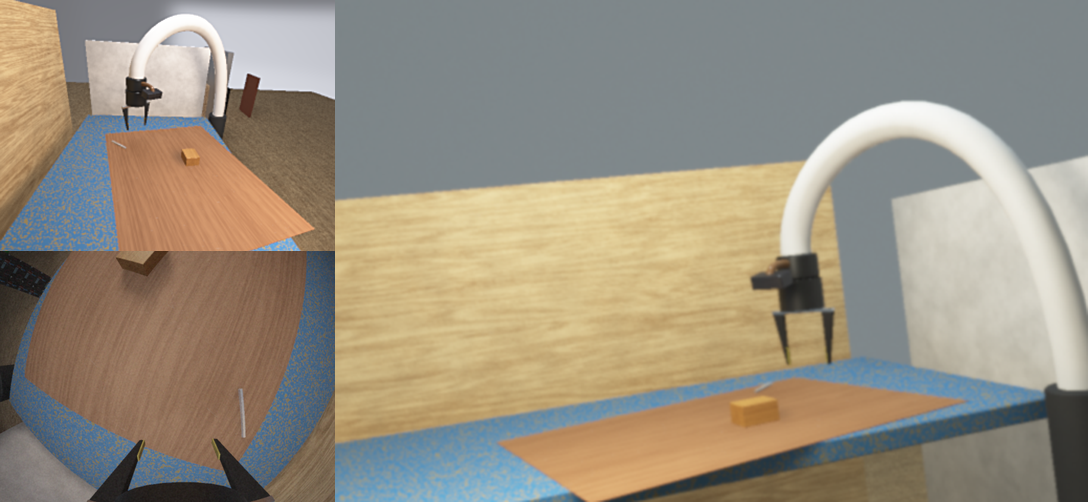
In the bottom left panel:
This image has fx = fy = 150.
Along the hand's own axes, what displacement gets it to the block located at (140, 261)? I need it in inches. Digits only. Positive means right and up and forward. -1.8, 8.4, 0.5
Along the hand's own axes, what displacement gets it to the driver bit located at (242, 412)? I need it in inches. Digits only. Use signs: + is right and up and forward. 3.4, 0.8, 1.4
